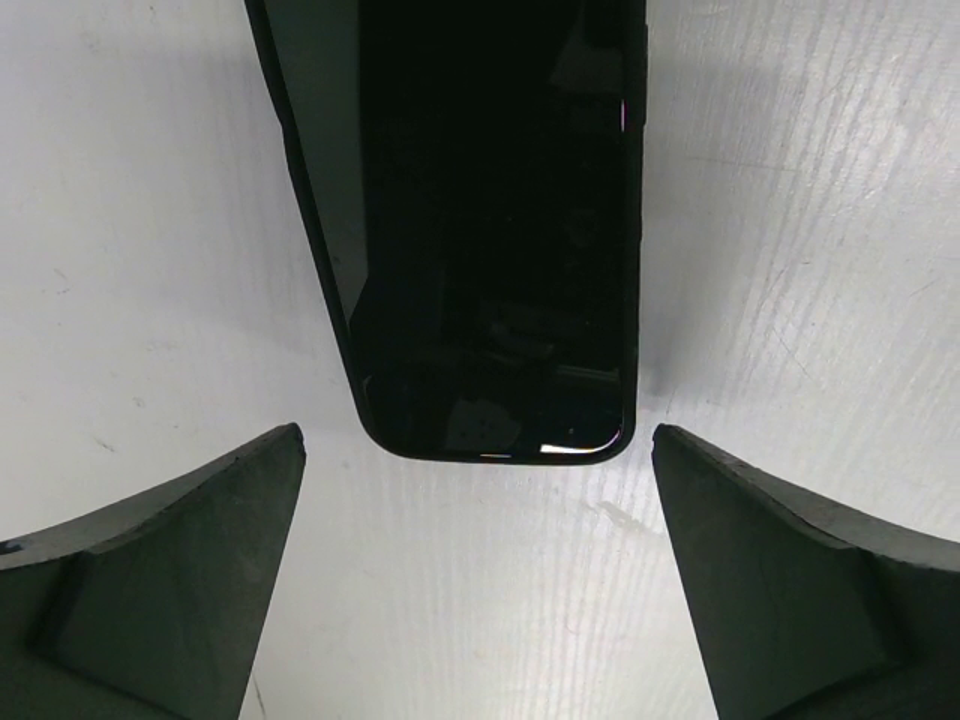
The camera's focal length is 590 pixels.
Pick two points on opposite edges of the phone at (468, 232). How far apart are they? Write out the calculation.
Real span ≈ 7.5 cm
Edge pixels: (306, 232), (639, 232)
Span in pixels = 639 − 306 = 333 px
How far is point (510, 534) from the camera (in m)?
0.192
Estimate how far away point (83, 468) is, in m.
0.215
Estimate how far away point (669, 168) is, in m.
0.123
